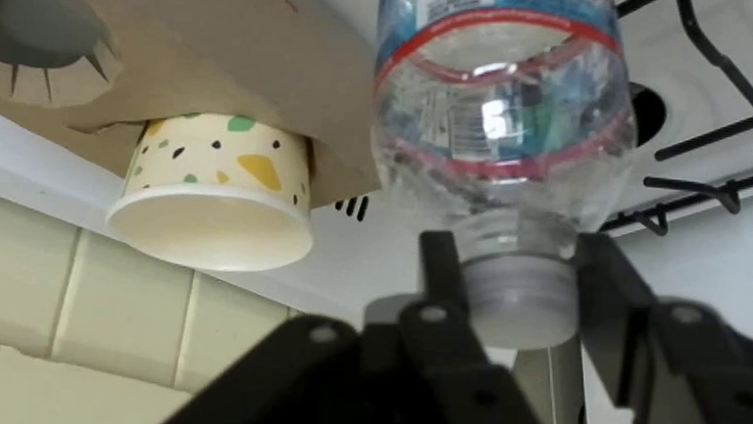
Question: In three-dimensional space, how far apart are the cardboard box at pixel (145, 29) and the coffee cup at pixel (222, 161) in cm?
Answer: ~6.1 cm.

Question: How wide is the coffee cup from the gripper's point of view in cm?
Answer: ~7.8 cm.

